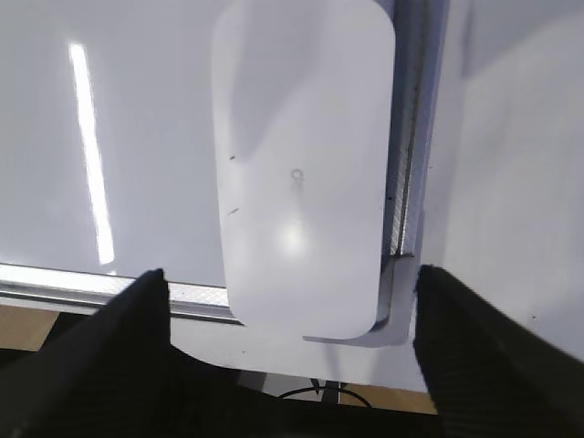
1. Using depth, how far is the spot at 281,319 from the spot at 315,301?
18 mm
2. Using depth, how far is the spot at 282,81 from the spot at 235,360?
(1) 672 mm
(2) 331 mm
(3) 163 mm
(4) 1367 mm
3
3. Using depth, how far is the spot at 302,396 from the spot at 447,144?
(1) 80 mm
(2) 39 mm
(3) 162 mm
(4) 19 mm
3
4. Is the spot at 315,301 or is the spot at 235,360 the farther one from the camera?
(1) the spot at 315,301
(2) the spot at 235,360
2
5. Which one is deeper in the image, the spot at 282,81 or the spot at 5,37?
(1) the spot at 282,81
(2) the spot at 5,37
2
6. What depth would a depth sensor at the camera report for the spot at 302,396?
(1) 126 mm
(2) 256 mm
2
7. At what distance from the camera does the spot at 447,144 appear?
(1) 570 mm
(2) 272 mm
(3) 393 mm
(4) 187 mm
4
